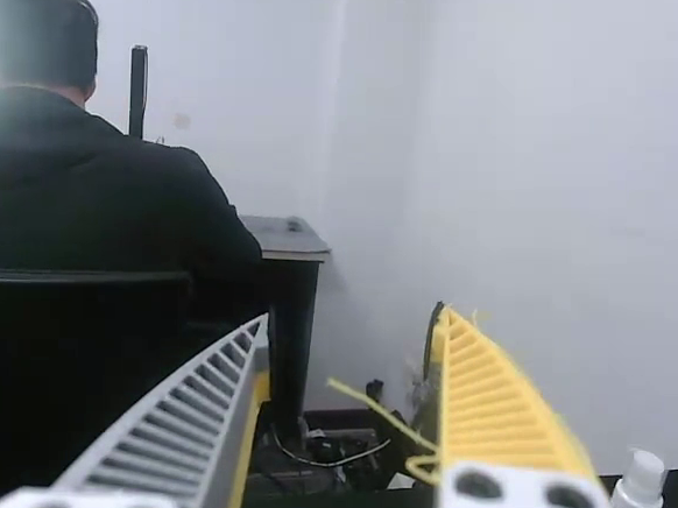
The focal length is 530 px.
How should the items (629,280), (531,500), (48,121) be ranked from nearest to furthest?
(531,500), (48,121), (629,280)

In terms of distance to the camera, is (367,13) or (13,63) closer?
(13,63)

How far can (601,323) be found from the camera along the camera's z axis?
938mm

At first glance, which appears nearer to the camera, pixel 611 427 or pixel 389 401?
pixel 611 427

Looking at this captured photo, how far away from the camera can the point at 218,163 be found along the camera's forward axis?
5.757 feet

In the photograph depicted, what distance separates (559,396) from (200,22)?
143.2cm

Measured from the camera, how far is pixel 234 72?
1.686 metres

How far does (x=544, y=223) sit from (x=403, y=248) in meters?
0.690

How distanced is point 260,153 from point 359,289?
581 millimetres

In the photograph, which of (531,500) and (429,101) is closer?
(531,500)

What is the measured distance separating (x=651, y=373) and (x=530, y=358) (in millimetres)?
305

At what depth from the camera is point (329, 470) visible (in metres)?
1.663

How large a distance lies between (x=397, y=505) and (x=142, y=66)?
1234 mm

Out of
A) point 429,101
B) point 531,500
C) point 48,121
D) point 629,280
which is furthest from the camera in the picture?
point 429,101

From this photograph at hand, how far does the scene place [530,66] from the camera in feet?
3.768

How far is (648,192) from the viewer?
33.49 inches

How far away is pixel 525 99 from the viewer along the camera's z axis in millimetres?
1159

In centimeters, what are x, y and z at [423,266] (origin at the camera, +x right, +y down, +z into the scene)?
(25.7, 3.7, 160.7)

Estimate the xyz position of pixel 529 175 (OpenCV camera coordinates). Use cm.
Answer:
(41.0, -17.0, 114.0)

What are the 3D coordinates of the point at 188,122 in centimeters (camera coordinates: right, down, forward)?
(-48.7, -42.3, 169.5)

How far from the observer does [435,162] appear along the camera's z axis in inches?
61.28

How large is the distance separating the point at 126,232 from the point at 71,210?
0.070 m

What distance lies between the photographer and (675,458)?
0.789m
